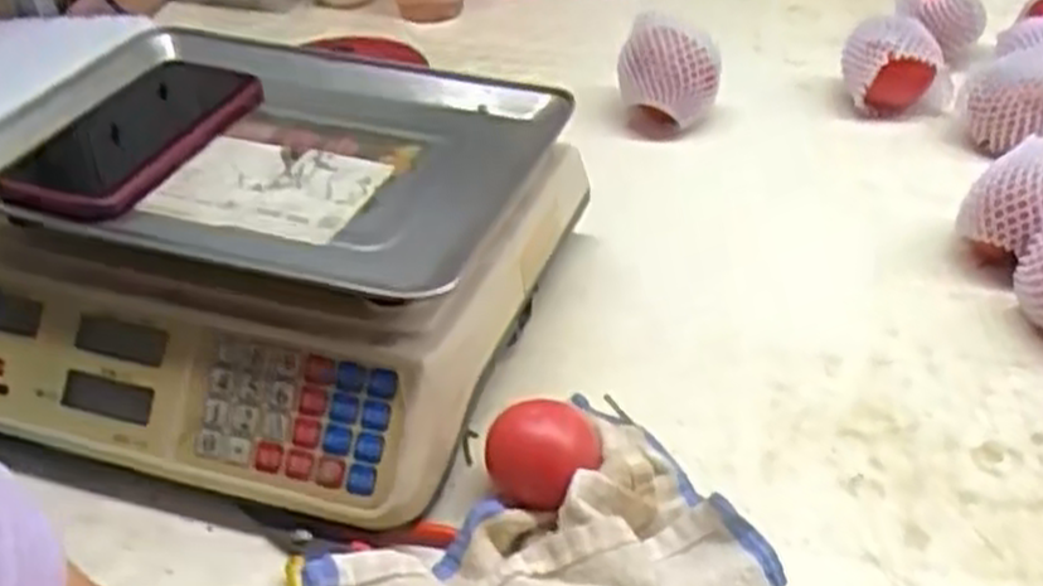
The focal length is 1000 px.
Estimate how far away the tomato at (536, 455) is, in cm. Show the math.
Endpoints: (483, 456), (602, 456)
True size: about 6.6 cm
Size in pixels = 602 - 483 = 119 px
Depth = focal length * true size / size in pixels = 1000 * 6.6 / 119 = 55.5 cm
